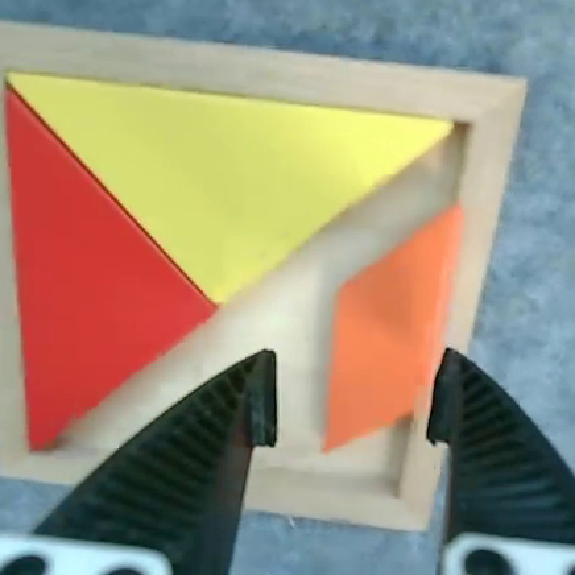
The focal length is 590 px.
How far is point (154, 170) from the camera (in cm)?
13.2
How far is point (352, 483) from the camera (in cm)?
16.8
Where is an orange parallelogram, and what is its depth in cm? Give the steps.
Position in the image: (394, 331)
Edges: (332, 318), (445, 336)
Apparent span = sqrt((445 - 332)^2 + (336 - 318)^2) = 114 px
Physical span: about 2.8 cm
Depth = focal length * physical span / apparent span = 590 * 2.8 / 114 = 14.5 cm
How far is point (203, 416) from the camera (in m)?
0.103
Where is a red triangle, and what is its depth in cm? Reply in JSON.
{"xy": [85, 297], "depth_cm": 14.3}
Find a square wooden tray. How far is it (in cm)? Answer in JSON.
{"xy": [242, 66], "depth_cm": 12.6}
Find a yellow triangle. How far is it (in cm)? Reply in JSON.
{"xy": [231, 180], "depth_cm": 13.2}
